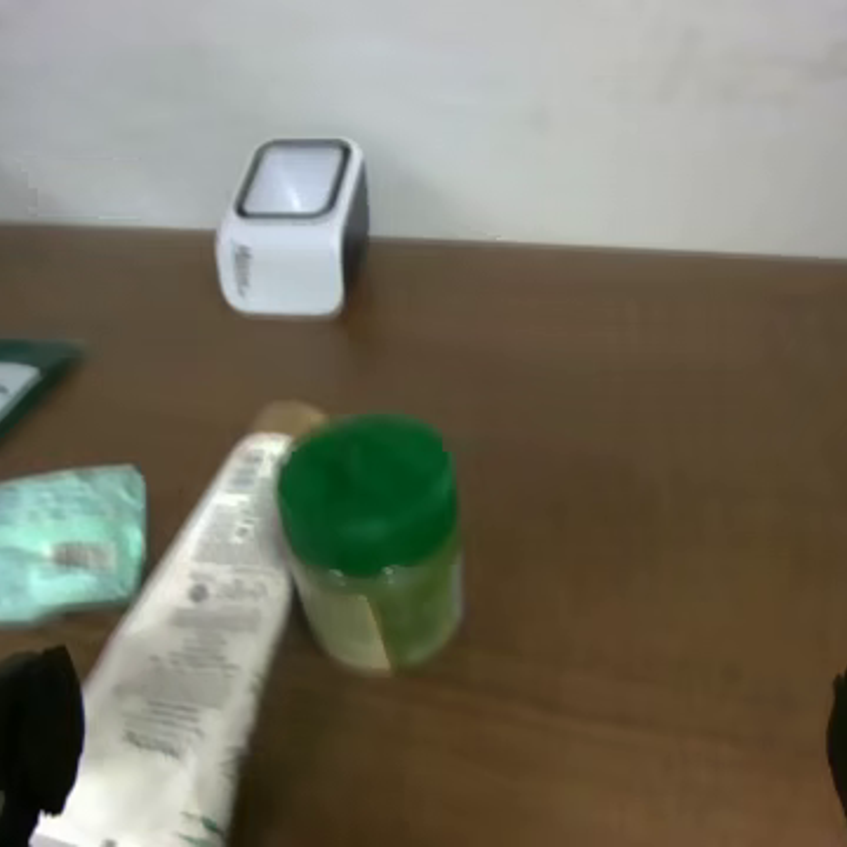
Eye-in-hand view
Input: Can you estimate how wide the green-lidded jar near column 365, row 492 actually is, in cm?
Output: 6.0 centimetres
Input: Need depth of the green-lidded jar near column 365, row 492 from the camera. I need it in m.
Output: 0.272 metres
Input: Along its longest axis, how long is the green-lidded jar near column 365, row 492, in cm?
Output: 10.1 centimetres
